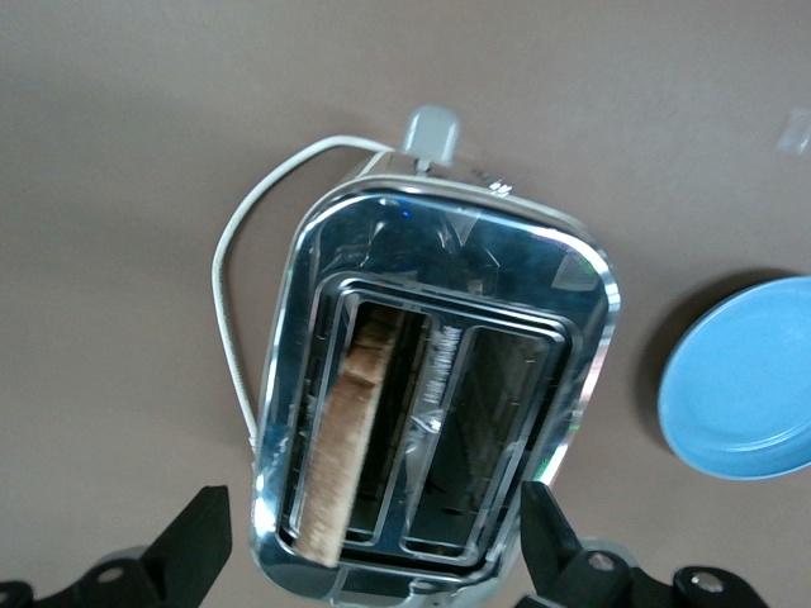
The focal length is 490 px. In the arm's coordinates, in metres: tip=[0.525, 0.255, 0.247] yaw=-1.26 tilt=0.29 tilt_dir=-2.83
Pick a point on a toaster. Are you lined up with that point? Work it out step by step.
Toaster: at (558, 293)
Spot straight below the gripper: (387, 377)
Gap right in the picture ~ 0.076 m
Gap up in the picture ~ 0.046 m
Picture right, in the arm's axes = (cos(yaw), sin(yaw)) = (cos(-1.26), sin(-1.26)) = (0.306, -0.952)
Picture up, in the arm's axes = (-sin(yaw), cos(yaw)) = (0.952, 0.306)
Move = gap right * picture right + gap up * picture up = 0.076 * (0.306, -0.952) + 0.046 * (0.952, 0.306) = (0.067, -0.058) m
Goal = tip + move = (0.525, 0.255) + (0.067, -0.058) = (0.592, 0.197) m
Length of the move = sqrt(0.067**2 + (-0.058)**2) = 0.089 m
Lined up (within 0.02 m)? 0.089 >= 0.02, so no
